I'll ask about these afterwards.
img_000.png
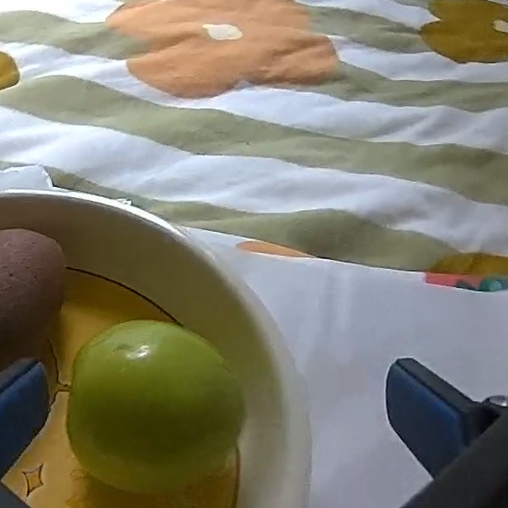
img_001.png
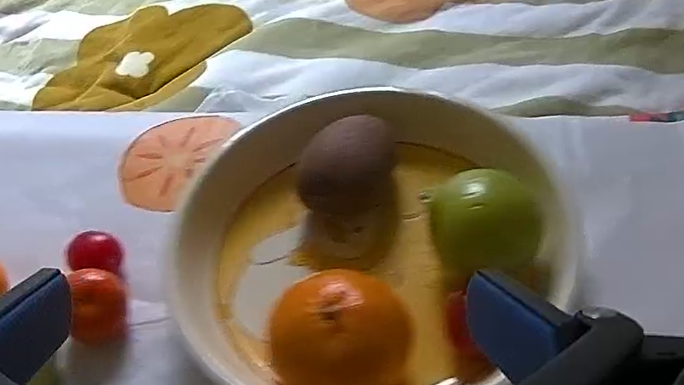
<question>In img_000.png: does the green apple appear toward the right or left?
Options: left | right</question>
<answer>left</answer>
